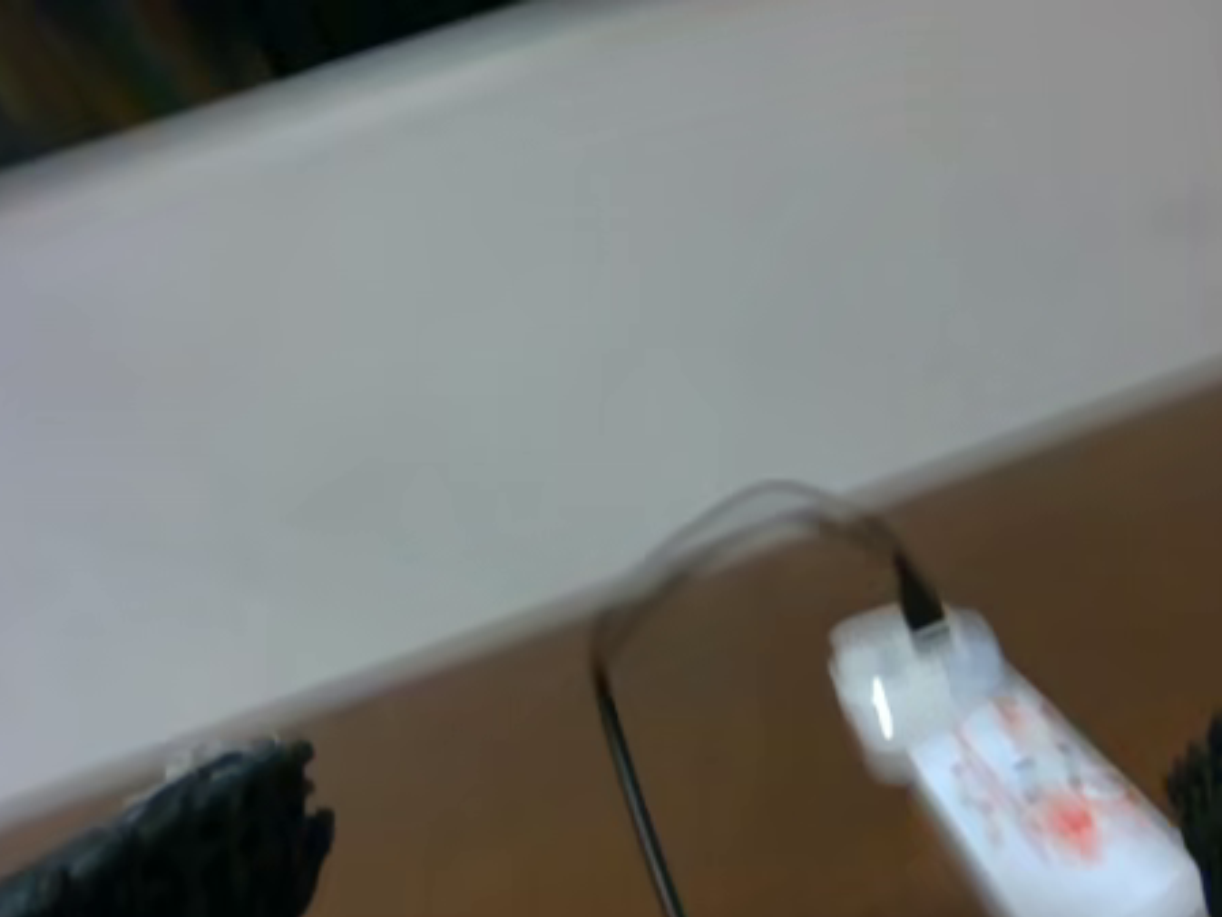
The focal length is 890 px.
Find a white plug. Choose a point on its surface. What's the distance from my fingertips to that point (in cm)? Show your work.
Where the fingertips would meet: pixel (722, 810), depth ≈ 9.5 cm
White plug: pixel (1079, 866), depth ≈ 28.3 cm
Forward = object depth - fingertip depth = 28.3 - 9.5 = 18.8 cm
Right of the fingertips ≈ 11.5 cm
Down from the fingertips ≈ 8.8 cm
Total distance = √(forward² + right² + down²) = √(18.8² + 11.5² + 8.8²) = 23.7 cm
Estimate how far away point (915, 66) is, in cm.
58.0
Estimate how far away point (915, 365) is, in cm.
64.6
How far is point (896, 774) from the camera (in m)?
0.38
